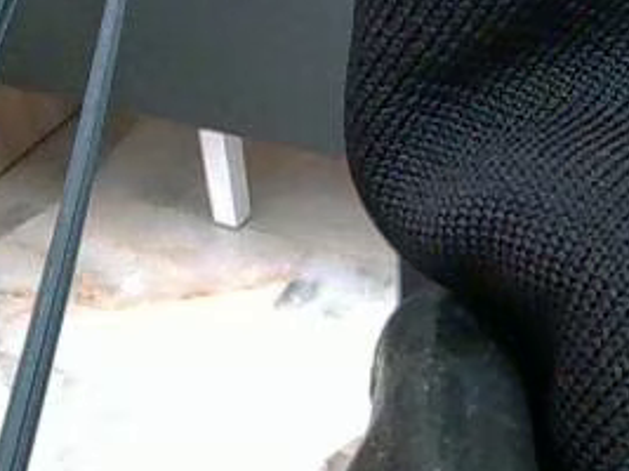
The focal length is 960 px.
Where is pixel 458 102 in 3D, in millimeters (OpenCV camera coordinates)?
(12, -11, 78)

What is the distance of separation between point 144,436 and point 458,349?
0.976 metres

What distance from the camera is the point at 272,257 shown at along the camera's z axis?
1.224 m

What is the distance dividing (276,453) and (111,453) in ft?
0.559

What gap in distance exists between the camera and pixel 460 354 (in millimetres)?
68

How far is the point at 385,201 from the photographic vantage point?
0.269 ft

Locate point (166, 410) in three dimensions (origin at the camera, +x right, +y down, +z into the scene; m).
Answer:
(-0.159, 0.192, 1.032)

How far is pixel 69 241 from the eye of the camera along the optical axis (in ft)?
0.617

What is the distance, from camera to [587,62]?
7.5 centimetres

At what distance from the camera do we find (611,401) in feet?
0.204

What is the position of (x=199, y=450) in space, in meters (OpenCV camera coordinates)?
(-0.120, 0.226, 0.988)

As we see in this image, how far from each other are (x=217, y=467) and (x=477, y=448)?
37.27 inches

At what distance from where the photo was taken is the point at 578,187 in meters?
0.071

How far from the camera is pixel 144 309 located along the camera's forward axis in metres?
1.153

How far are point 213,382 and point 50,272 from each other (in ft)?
2.960

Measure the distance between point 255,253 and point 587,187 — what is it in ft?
3.827

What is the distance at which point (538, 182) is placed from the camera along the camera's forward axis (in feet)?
0.237

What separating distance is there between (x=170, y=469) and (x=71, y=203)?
818 mm
